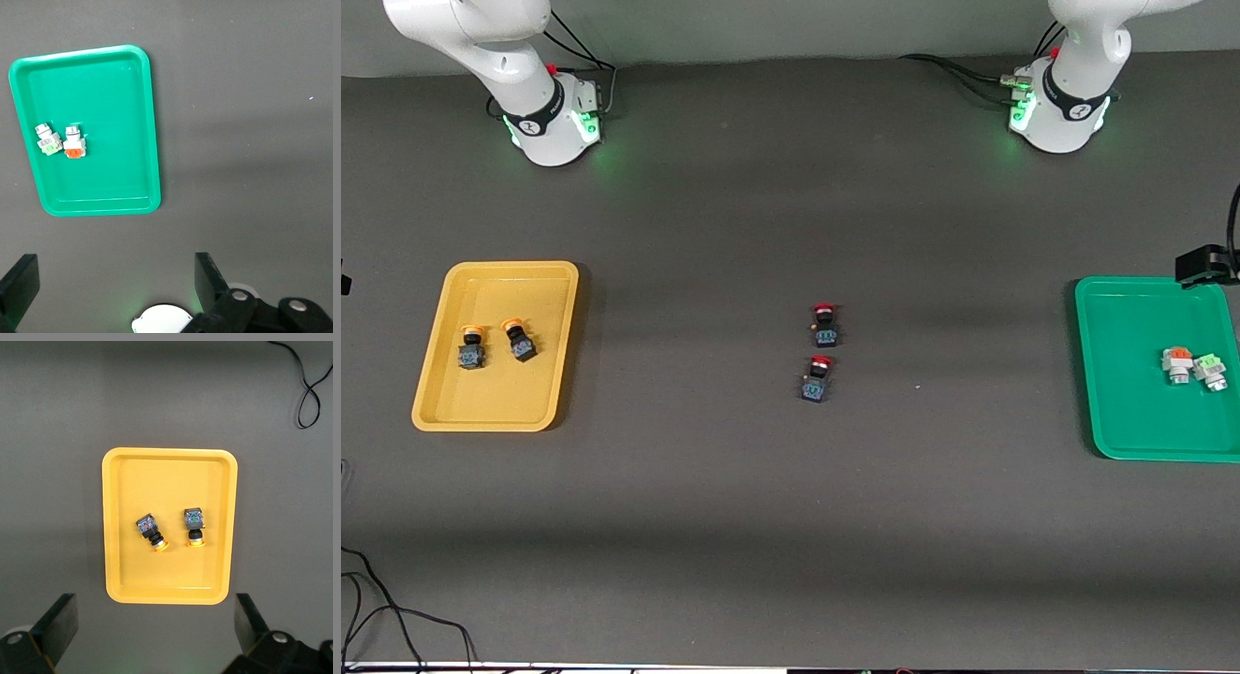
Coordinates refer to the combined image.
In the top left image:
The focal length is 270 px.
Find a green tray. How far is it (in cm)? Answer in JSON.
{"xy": [111, 91], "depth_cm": 51.2}
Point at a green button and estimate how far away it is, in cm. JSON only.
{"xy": [49, 140], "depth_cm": 53.9}
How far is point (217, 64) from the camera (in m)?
0.476
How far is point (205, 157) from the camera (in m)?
0.541
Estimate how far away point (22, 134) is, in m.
0.570
